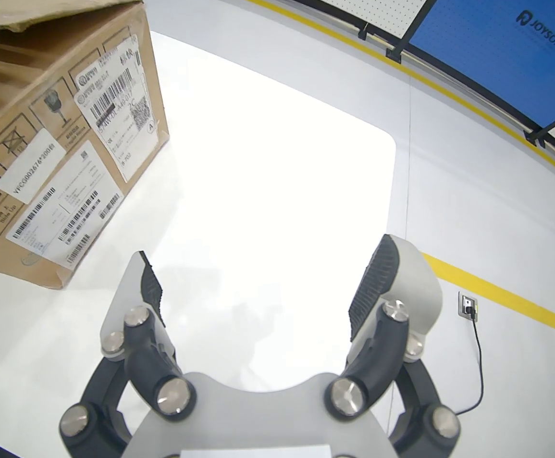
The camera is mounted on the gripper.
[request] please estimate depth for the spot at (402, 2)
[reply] 150.4 cm
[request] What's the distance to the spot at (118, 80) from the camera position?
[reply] 20.2 cm
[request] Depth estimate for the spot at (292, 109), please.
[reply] 40.0 cm
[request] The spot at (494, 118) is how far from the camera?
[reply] 178.8 cm
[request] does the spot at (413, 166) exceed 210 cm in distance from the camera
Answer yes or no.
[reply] no
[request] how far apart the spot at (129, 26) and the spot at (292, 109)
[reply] 26.8 cm
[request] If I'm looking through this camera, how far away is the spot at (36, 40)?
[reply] 14.2 cm
